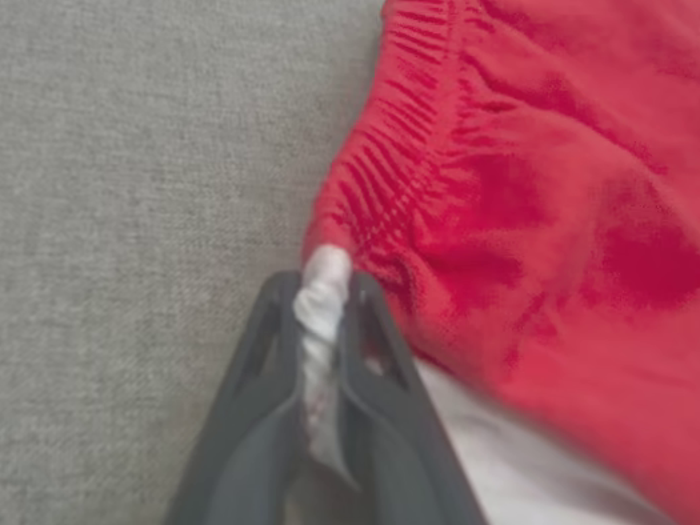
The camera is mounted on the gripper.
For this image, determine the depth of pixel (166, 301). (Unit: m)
0.117 metres

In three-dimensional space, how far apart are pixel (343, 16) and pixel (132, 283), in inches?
4.7 inches

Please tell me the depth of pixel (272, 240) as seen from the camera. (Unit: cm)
13.3 centimetres

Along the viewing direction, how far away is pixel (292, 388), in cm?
8.0 centimetres

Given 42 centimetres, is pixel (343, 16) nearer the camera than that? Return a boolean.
True

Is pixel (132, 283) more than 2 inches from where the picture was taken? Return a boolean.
True

